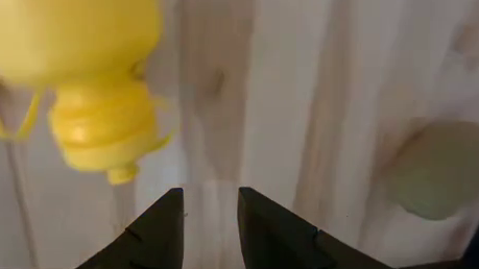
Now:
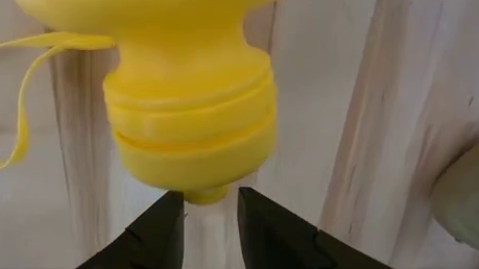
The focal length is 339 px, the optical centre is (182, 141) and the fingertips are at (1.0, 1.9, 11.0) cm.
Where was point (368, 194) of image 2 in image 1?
[334, 175]
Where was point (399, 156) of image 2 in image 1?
[358, 144]
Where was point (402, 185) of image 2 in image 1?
[363, 167]
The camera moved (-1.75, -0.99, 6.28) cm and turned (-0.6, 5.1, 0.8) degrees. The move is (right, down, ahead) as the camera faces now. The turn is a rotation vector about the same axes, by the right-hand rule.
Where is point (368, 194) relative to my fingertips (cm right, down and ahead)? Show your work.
In image 1: (334, 175)
Lens distortion: small
Corrected for the turn = (334, 175) rotated by (0.6, -5.1, -0.8) degrees = (299, 168)
Parallax in x = 299 − 368 = -69 px
Pixels from centre = 299 − 182 = 117 px
Depth = (focal length × move right − pixels from centre × move ahead) / parallax = (339 × (-1.75) − 117 × 6.28) / (-69) = (-593.25 − 734.76) / (-69) = -1328.01 / (-69) = 19.2 cm
Right of the camera = (x − centre x) × depth / focal length = (368 − 182) × 19.2 / 339 = 10.5 cm
Down from the camera = (y − centre y) × depth / focal length = (194 − 141) × 19.2 / 339 = 3.0 cm
From the fingertips = (right, down, depth) − fingertips = (10.5, 3.0, 19.2) − (1.0, 1.9, 11.0) = (9.5, 1.1, 8.2) cm
Would closing now pinch that exact spot? no
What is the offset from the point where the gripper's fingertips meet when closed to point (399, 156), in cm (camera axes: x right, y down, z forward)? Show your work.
In image 1: (358, 144)
Lens distortion: small
Corrected for the turn = (358, 144) rotated by (0.6, -5.1, -0.8) degrees = (321, 138)
Parallax in x = 321 − 399 = -78 px
Pixels from centre = 321 − 182 = 139 px
Depth = (focal length × move right − pixels from centre × move ahead) / parallax = (339 × (-1.75) − 139 × 6.28) / (-78) = (-593.25 − 872.92) / (-78) = -1466.17 / (-78) = 18.8 cm
Right of the camera ≈ 12.2 cm
Down from the camera ≈ 0.9 cm
From the fingertips = (right, down, depth) − fingertips = (12.2, 0.9, 18.8) − (1.0, 1.9, 11.0) = (11.2, -1.0, 7.8) cm
Would closing now pinch that exact spot? no
